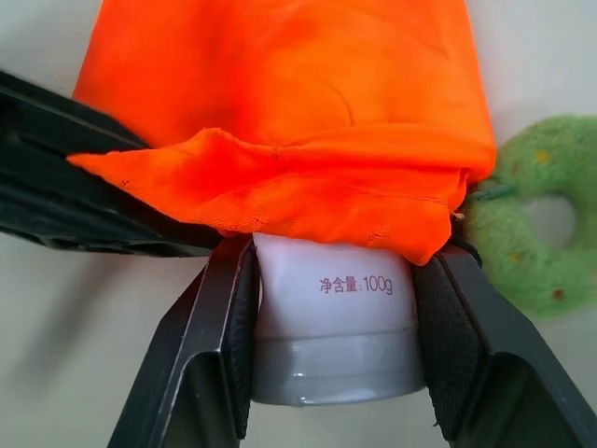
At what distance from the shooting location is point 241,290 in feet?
0.232

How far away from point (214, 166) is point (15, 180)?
0.037 m

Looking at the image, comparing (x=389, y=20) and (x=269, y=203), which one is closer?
(x=269, y=203)

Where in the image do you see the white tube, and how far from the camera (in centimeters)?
[336, 326], 7.1 centimeters

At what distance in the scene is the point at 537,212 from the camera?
0.111 metres

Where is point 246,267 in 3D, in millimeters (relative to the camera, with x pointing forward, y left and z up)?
(77, 10, -9)

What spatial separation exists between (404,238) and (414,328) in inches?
0.79

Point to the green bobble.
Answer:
(536, 224)

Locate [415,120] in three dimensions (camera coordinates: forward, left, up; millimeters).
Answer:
(87, -29, 24)

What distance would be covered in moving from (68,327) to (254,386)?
0.076 m

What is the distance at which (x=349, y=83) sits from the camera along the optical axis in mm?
87

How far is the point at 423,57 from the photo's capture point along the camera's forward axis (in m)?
0.098

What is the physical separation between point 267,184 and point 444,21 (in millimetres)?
78

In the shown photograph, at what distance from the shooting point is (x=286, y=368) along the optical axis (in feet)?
0.229

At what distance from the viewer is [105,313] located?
0.115 metres

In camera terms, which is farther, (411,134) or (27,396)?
(27,396)

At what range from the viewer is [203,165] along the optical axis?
0.068 meters

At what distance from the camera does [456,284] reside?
0.220ft

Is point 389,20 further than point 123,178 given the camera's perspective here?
Yes
